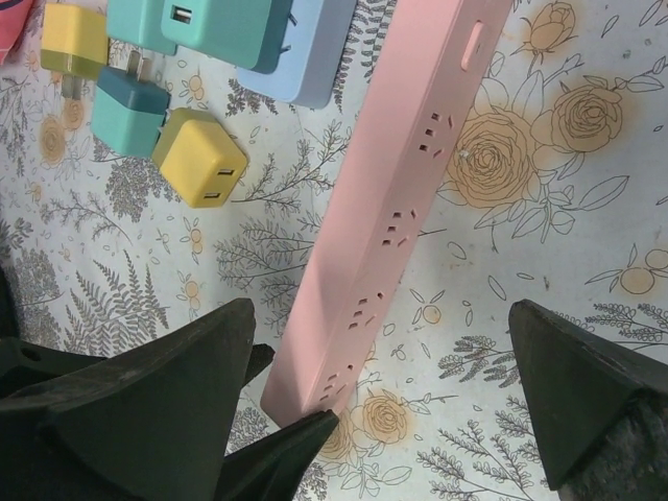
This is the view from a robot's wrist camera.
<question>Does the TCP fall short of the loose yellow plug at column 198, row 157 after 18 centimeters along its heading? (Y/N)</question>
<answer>N</answer>
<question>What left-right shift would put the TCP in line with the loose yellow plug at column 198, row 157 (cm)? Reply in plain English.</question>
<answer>Compared with the fingertips, the loose yellow plug at column 198, row 157 sits off to the side by 10.2 centimeters to the left.</answer>
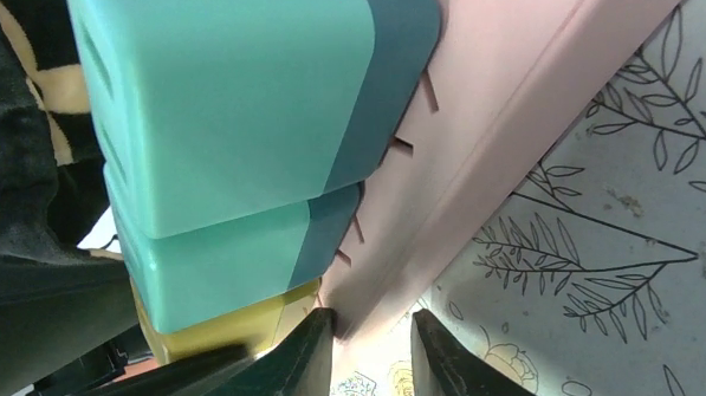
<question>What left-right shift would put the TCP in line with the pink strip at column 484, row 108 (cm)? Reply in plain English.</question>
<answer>Compared with the fingertips, the pink strip at column 484, row 108 sits off to the side by 1.7 centimeters to the right.</answer>
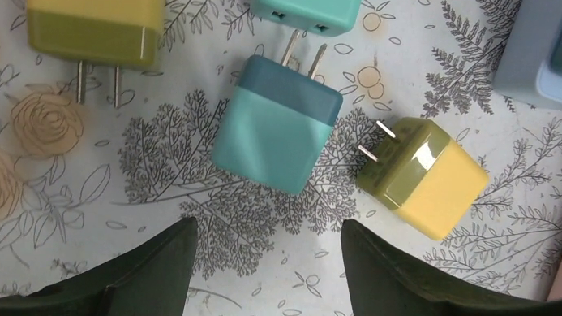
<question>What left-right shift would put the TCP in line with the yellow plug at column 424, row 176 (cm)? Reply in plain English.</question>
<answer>Compared with the fingertips, the yellow plug at column 424, row 176 sits off to the side by 6.6 centimeters to the right.</answer>
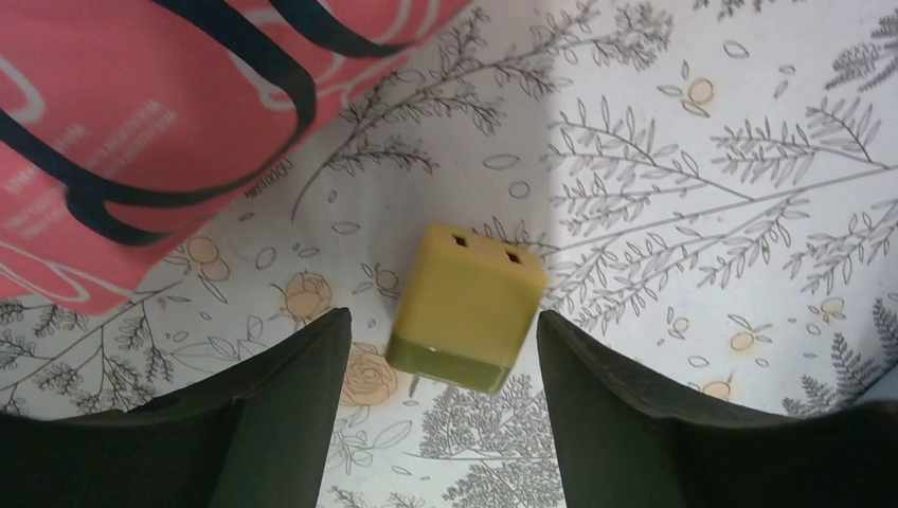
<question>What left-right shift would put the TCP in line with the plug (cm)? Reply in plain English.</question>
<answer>Compared with the fingertips, the plug sits off to the side by 0.7 centimeters to the right.</answer>
